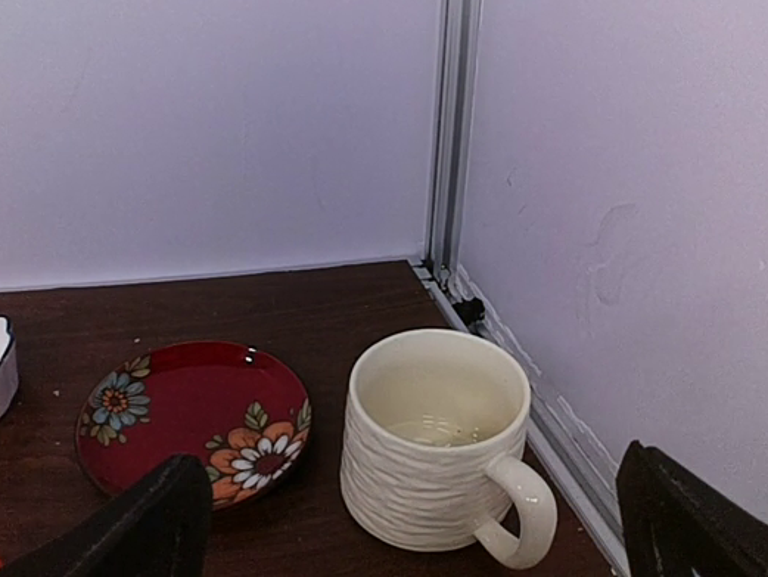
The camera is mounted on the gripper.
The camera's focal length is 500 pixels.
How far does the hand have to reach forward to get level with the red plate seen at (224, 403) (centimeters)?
17 centimeters

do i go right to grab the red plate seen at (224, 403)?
No

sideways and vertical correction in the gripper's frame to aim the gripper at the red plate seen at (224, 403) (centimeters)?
13 centimeters to the left / 15 centimeters down

